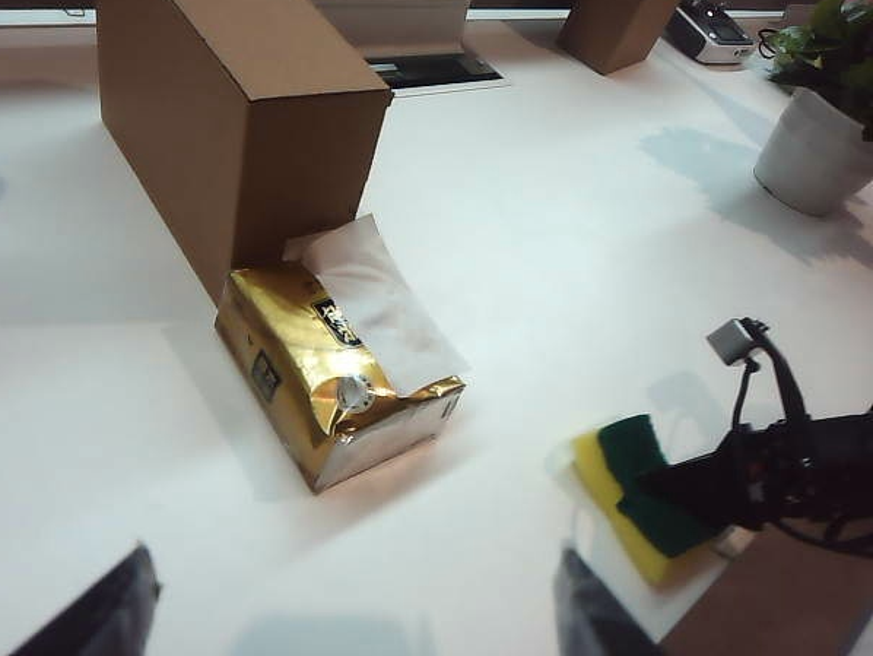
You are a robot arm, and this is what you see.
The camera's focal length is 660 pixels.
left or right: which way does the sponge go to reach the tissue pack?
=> left
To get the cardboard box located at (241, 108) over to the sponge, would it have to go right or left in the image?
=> right
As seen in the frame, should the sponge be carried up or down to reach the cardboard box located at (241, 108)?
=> up
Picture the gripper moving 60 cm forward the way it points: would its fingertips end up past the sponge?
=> yes
